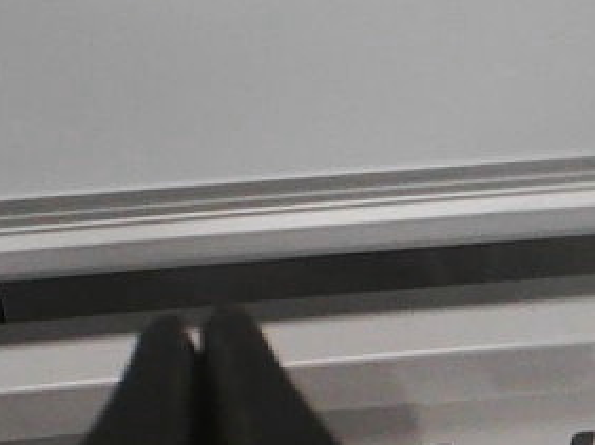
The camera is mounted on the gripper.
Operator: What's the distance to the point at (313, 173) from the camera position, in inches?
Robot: 9.3 in
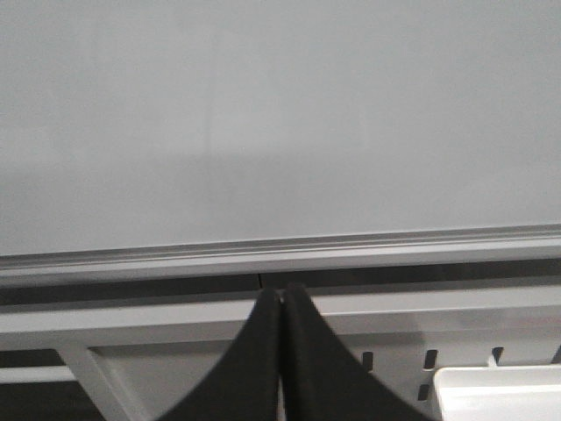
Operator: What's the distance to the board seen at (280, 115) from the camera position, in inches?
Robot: 8.6 in
